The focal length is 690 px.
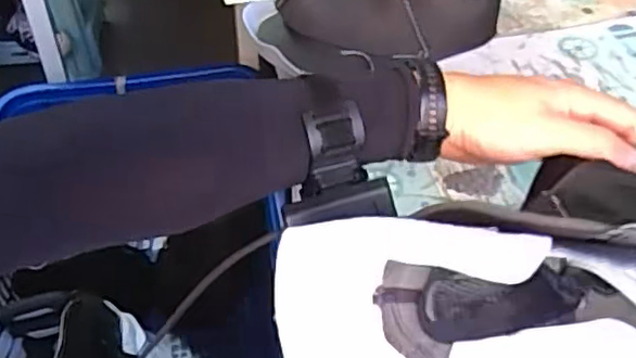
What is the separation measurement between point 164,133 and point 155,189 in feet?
0.12

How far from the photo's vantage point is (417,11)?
68.5cm

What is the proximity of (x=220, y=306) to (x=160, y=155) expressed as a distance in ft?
3.16

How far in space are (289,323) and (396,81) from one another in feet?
0.57

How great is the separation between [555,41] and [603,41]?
5.1 centimetres

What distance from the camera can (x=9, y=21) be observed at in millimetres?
1567

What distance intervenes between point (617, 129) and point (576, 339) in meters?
0.13

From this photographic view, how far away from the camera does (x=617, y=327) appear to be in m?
0.47

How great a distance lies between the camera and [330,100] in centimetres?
42.3

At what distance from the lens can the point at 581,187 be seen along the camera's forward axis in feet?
1.33

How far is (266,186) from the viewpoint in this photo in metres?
0.44

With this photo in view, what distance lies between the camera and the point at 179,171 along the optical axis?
1.329 feet

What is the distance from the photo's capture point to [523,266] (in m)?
0.32

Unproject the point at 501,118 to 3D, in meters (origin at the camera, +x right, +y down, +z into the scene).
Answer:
(0.114, -0.039, 0.435)

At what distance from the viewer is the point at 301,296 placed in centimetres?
37.7

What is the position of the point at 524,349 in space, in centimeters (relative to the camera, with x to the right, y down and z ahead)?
(12.7, 10.4, 44.8)

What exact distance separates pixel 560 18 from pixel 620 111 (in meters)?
0.38

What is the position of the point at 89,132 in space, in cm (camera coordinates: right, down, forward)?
(-12.9, -2.6, 37.9)
